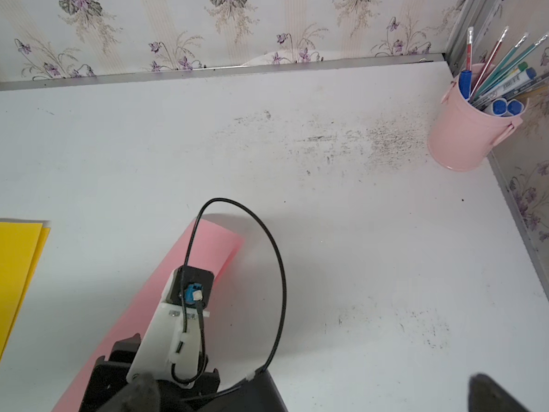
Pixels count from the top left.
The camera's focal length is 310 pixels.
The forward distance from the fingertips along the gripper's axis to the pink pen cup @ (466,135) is 0.385 meters.
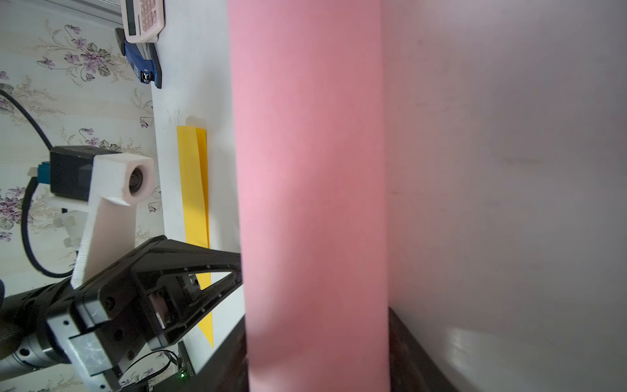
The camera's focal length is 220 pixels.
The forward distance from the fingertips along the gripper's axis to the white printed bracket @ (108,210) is 0.065 meters.
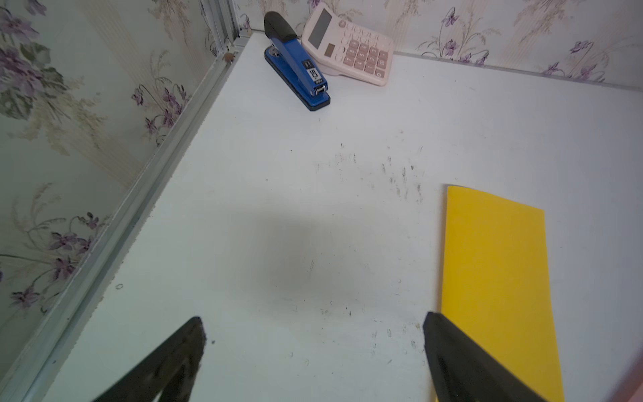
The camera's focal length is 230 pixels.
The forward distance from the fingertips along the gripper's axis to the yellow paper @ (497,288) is 0.096 meters.
